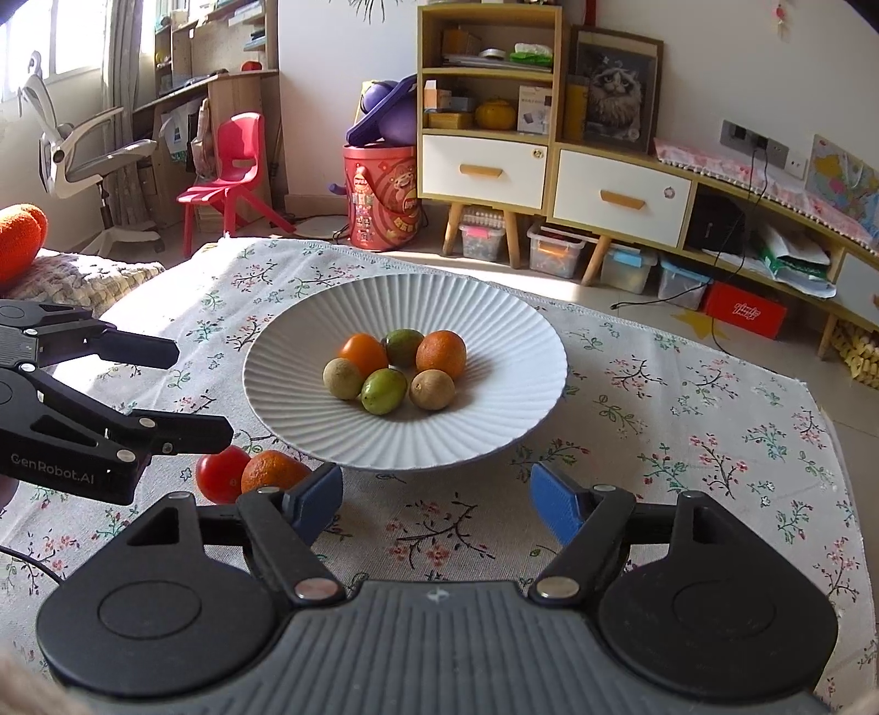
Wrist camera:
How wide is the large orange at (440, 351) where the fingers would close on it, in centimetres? Something like 3 centimetres.
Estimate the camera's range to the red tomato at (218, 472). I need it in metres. Somewhere near 0.20 metres.
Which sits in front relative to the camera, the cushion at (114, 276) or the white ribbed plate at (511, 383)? Should be the white ribbed plate.
